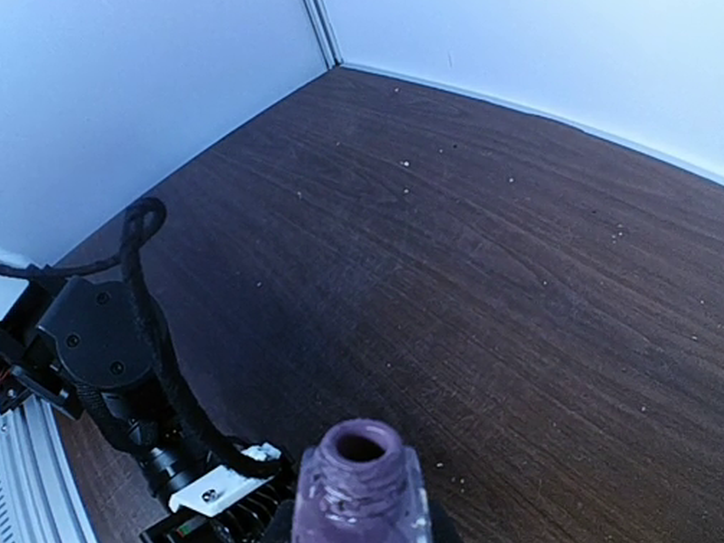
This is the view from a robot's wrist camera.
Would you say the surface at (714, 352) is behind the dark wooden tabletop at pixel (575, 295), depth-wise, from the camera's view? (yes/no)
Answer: no
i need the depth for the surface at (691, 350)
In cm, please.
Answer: 33.6 centimetres
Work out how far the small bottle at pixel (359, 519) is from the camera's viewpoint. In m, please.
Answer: 0.066 metres
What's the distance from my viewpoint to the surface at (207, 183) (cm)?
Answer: 71.2 centimetres
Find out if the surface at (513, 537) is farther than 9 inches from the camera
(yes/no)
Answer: yes
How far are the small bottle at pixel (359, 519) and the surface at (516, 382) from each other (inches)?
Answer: 13.0 inches
